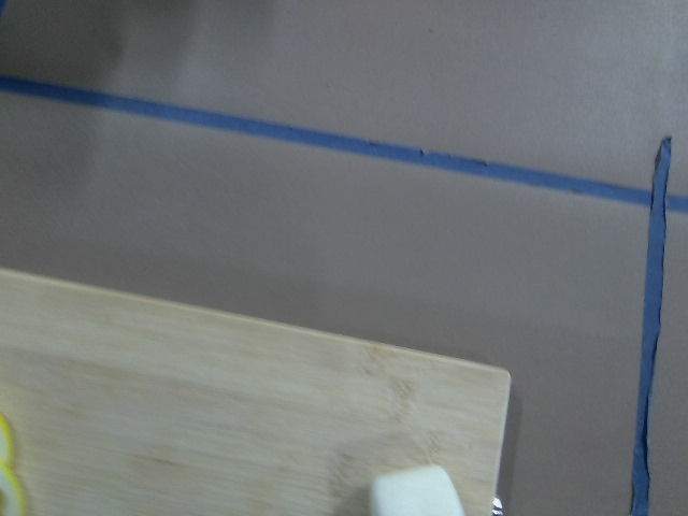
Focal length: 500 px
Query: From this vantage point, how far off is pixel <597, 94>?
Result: The camera is 293 mm from pixel <597, 94>.
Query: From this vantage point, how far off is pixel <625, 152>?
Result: The camera is 286 mm from pixel <625, 152>.
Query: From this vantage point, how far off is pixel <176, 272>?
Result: The camera is 268 mm from pixel <176, 272>.
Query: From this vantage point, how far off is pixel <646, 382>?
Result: The camera is 262 mm from pixel <646, 382>.
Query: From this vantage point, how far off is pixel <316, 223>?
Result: The camera is 275 mm from pixel <316, 223>.
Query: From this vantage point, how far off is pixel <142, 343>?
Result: The camera is 243 mm from pixel <142, 343>.
